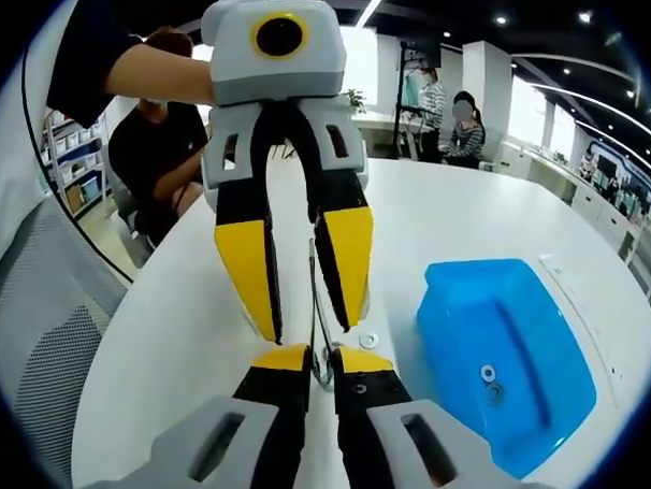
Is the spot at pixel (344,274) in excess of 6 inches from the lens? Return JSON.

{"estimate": false}

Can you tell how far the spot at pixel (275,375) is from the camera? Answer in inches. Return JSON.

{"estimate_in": 3.0}

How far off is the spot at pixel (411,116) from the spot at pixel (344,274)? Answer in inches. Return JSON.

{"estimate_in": 83.5}

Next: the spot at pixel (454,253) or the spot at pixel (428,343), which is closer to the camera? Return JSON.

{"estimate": "spot at pixel (428,343)"}

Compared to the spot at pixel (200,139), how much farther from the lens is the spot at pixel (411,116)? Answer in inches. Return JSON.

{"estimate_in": 36.9}

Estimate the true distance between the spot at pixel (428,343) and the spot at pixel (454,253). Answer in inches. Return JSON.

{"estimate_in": 5.8}

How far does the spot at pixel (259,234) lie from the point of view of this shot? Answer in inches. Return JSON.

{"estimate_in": 3.2}

